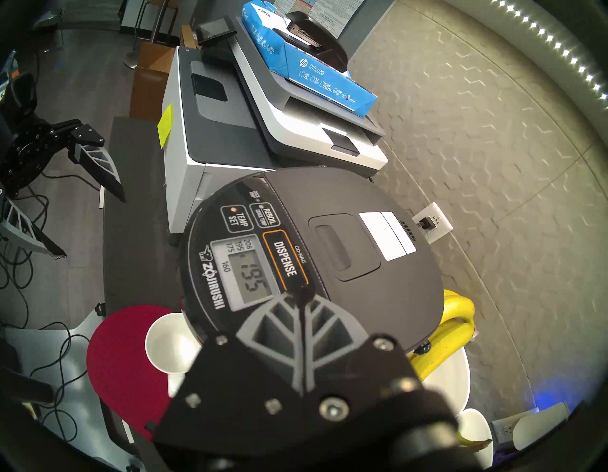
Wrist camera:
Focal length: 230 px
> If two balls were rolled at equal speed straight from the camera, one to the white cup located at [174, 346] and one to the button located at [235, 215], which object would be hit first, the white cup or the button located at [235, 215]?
the button
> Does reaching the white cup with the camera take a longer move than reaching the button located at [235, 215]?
yes
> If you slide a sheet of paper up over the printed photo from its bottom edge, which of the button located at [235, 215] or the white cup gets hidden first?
the white cup
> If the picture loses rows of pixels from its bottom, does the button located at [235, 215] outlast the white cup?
yes
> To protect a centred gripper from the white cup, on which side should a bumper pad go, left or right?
left
